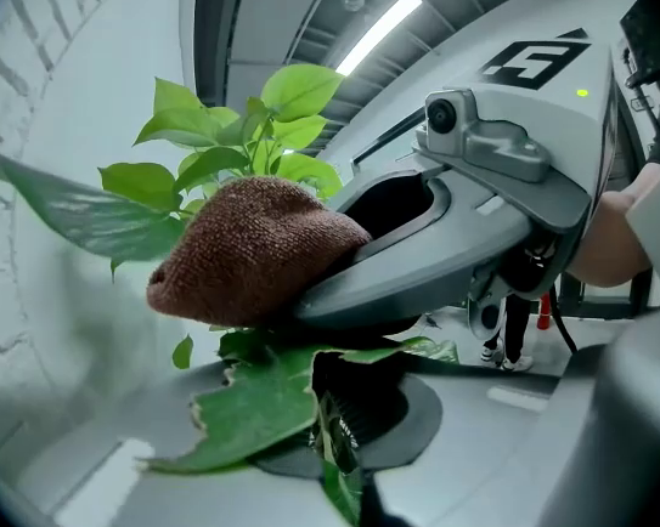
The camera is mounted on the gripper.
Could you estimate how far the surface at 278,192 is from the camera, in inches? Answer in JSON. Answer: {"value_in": 2.9}
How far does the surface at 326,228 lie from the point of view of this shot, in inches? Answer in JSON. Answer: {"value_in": 3.3}
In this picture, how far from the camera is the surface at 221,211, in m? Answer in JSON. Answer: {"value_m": 0.059}
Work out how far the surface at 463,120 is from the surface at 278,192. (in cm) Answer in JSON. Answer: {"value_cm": 11.2}
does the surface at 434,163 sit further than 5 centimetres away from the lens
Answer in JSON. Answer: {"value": true}
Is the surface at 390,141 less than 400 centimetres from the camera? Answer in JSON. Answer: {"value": true}
